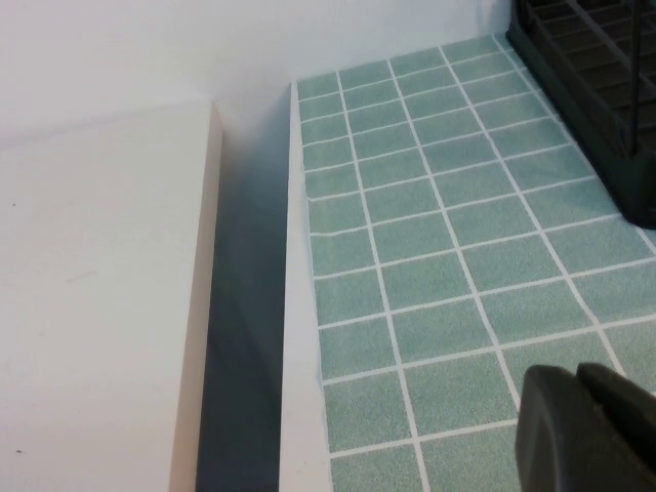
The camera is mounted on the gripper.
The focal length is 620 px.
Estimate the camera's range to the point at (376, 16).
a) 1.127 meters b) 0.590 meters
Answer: b)
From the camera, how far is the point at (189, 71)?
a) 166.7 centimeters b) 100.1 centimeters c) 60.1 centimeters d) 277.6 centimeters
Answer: c)
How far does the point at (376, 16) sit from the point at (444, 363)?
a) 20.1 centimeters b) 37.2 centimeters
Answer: b)
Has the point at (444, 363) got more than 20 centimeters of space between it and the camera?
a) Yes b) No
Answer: a)
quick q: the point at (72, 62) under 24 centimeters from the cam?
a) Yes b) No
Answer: b)
